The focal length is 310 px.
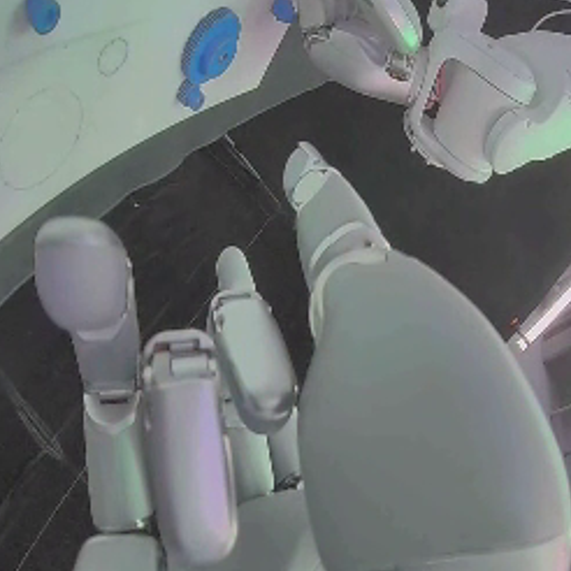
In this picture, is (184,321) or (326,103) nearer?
(184,321)

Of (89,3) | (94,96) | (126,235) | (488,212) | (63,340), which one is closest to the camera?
(89,3)

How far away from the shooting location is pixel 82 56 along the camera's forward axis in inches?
5.90

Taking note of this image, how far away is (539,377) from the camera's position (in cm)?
197.2

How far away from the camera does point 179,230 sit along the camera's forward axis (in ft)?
2.60

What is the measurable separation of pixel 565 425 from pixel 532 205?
2221 millimetres

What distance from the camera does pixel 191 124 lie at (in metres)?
0.34

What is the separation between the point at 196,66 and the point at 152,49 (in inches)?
1.92

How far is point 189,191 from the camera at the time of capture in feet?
2.69

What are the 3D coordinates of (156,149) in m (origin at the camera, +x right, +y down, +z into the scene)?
(-0.138, -0.115, 0.309)

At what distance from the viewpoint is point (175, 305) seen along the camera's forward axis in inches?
30.06

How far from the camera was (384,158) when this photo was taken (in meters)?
0.95

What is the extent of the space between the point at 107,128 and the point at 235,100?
0.22 m

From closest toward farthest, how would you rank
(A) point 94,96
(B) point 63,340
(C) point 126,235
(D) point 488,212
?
(A) point 94,96, (B) point 63,340, (C) point 126,235, (D) point 488,212

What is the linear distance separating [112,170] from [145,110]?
2.15 inches

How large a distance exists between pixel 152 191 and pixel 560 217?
133.9 cm

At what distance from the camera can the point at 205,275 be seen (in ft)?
2.69

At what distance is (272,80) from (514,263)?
3.217ft

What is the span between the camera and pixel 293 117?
96.4 cm

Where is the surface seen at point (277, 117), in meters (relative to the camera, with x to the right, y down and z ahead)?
(-0.034, -0.440, 0.970)

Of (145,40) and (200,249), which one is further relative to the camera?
(200,249)

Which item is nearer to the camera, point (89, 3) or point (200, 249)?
point (89, 3)

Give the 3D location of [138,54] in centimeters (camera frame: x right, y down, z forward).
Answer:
(-10.8, -13.1, 19.0)
